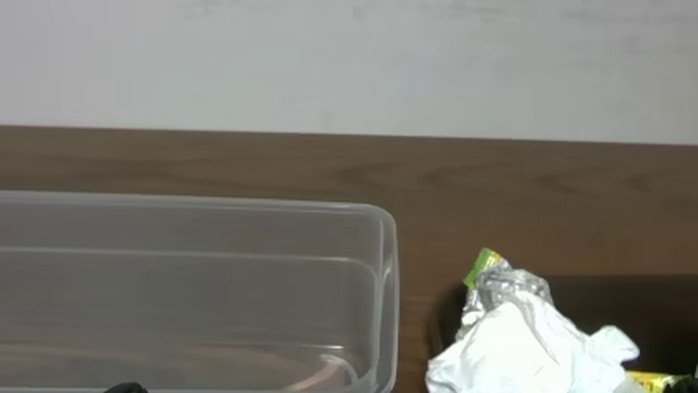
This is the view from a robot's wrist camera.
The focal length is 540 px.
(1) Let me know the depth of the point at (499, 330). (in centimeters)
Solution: 28cm
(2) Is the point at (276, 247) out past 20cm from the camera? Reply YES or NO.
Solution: YES
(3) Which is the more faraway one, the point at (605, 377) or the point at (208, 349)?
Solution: the point at (208, 349)
